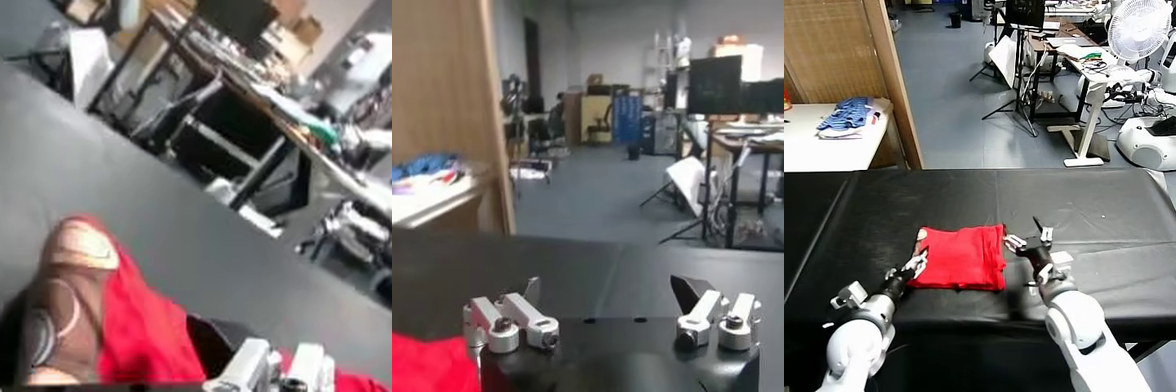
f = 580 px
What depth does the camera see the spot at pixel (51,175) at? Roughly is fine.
Roughly 41 centimeters

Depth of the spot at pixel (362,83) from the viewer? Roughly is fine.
Roughly 291 centimeters

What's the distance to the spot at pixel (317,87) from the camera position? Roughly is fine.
Roughly 318 centimeters

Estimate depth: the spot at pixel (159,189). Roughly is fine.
Roughly 54 centimeters

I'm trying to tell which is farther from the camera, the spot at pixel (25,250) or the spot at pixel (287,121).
The spot at pixel (287,121)

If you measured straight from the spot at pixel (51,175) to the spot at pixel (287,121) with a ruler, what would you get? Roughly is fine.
Roughly 160 centimeters

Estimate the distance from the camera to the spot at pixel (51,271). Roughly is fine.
Roughly 24 centimeters

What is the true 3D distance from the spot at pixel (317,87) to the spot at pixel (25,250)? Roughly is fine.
Roughly 302 centimeters

